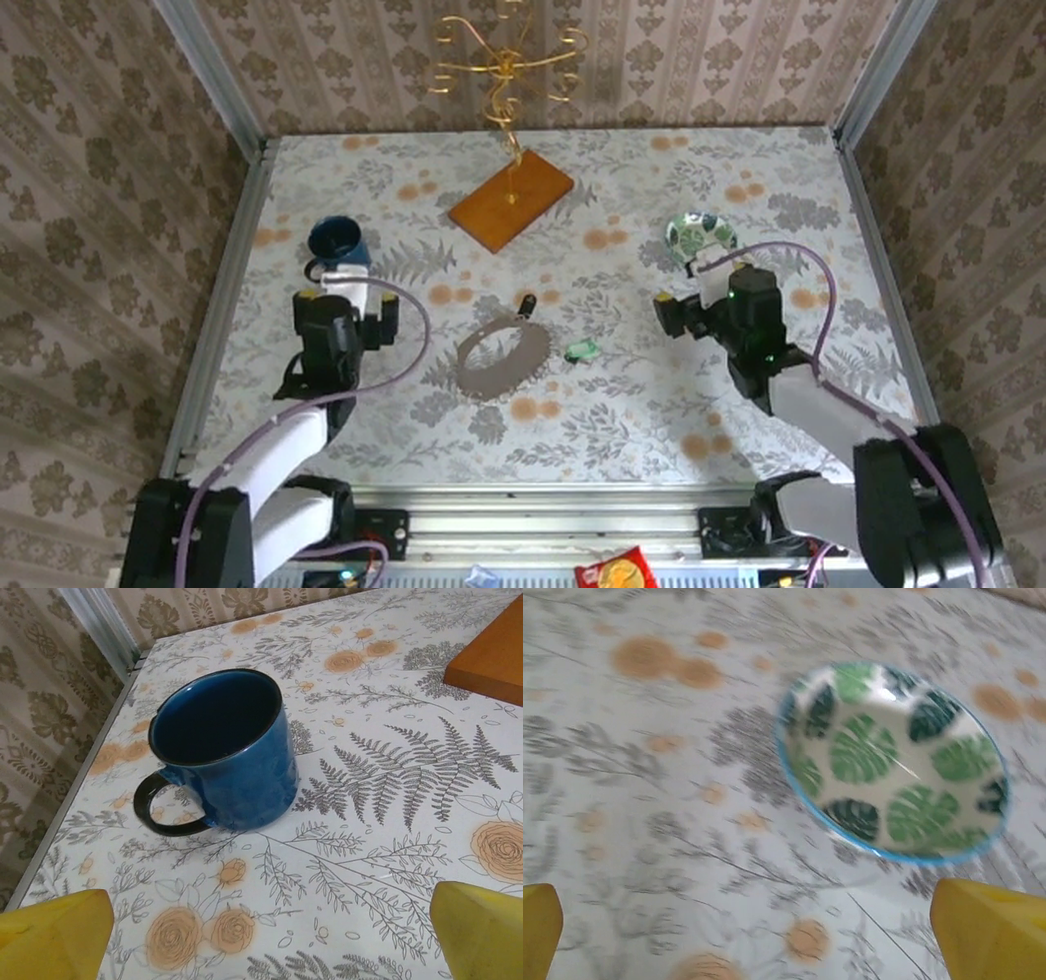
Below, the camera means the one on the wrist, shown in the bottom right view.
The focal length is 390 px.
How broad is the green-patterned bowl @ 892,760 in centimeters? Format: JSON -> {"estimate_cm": 12}
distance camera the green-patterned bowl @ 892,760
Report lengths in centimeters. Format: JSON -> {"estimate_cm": 24}
